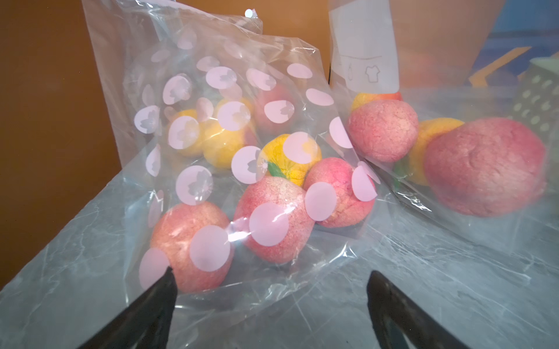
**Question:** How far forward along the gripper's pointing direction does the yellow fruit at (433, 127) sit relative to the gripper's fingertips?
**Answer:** approximately 0.124 m

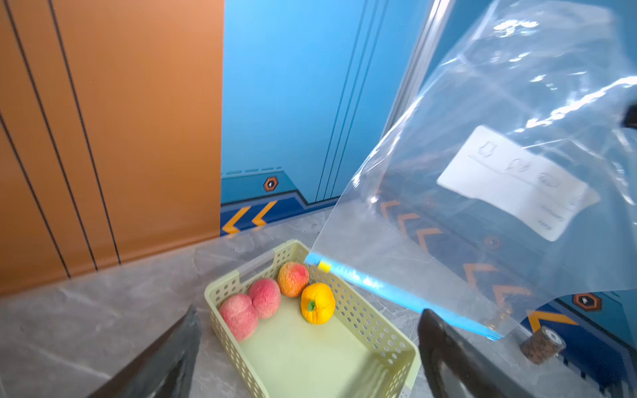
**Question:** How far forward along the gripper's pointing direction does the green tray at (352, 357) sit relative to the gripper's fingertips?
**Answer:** approximately 0.171 m

